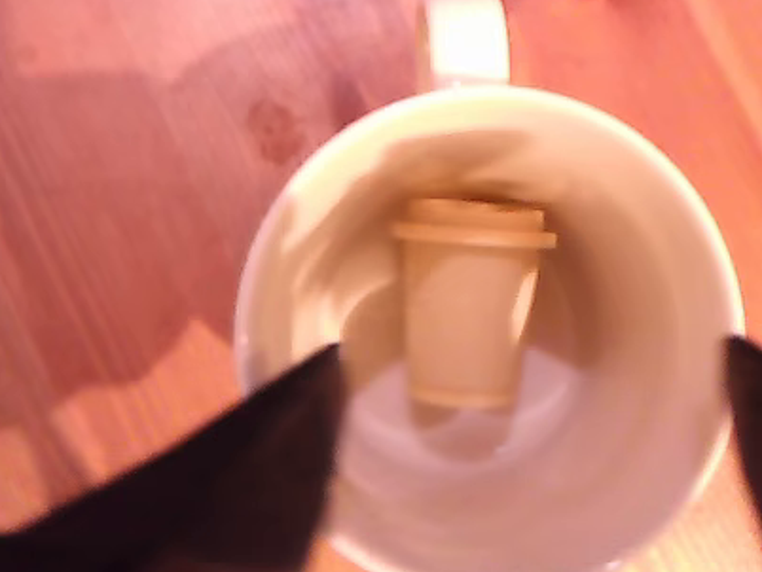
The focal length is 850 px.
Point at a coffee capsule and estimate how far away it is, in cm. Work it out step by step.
Location: (463, 303)
Edge pixels: (473, 201), (473, 410)
Apparent span = 410 - 201 = 209 px
Real span ≈ 4.5 cm
Depth = focal length · real span / apparent span = 850 · 4.5 / 209 = 18.3 cm
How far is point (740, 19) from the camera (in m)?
0.240
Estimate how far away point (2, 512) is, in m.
0.193
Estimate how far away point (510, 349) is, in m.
0.185
